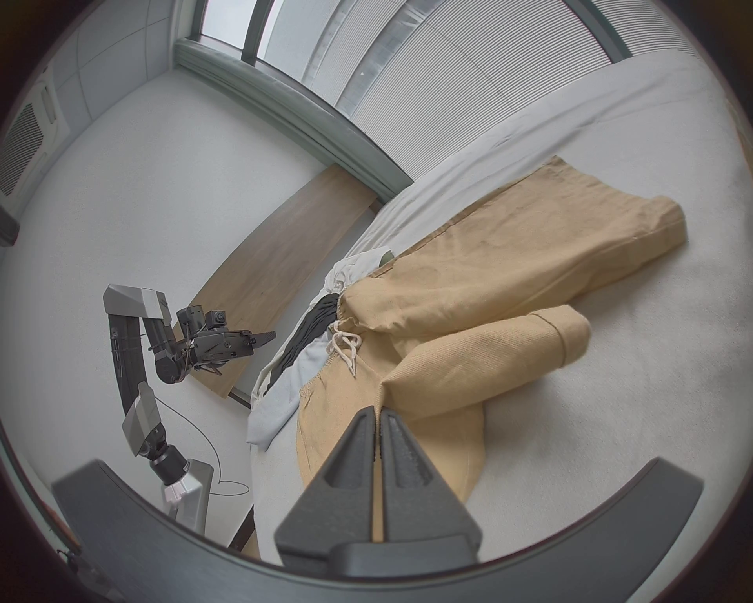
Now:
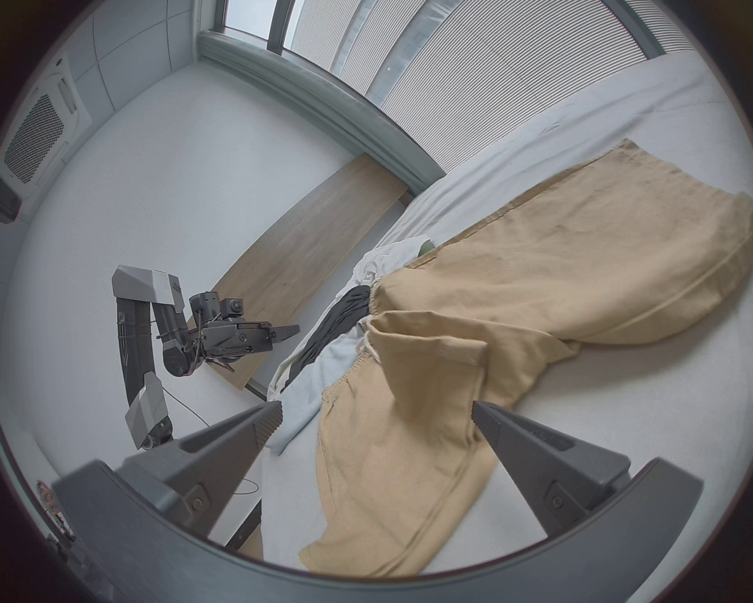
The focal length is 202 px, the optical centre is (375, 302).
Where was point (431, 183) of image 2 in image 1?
[399, 191]
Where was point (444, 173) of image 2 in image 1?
[411, 182]
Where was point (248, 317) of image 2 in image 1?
[230, 326]
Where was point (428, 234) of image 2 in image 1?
[389, 245]
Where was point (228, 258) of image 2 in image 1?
[206, 271]
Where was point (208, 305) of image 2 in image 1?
[193, 317]
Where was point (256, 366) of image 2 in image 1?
[239, 372]
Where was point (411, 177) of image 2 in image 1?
[380, 186]
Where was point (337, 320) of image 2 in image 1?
[310, 326]
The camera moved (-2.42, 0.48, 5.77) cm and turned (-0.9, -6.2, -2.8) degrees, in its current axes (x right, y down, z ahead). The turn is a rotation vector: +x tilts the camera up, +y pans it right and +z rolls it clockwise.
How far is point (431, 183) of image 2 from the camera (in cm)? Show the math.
In image 1: (399, 191)
Lens distortion: too large to triangulate
Depth by eye ≈ 112.6 cm
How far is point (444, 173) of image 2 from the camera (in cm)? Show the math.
In image 1: (411, 182)
Lens distortion: too large to triangulate
Depth by eye ≈ 106.5 cm
